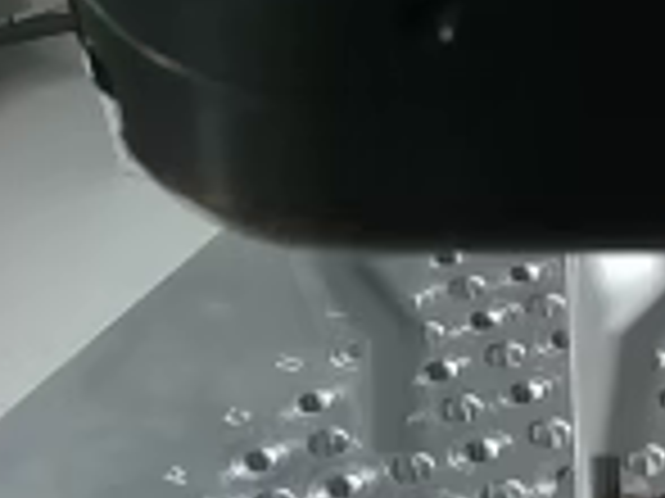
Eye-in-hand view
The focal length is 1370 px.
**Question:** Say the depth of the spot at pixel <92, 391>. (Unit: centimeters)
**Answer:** 30.4 cm

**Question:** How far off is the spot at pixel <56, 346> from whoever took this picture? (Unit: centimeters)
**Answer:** 153.0 cm

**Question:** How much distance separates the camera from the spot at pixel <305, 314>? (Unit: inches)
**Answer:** 12.6 in

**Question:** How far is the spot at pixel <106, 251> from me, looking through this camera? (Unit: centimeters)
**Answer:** 168.6 cm

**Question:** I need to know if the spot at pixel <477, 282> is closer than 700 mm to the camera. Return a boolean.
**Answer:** True

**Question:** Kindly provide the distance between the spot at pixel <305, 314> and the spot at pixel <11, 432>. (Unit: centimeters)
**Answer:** 7.1 cm

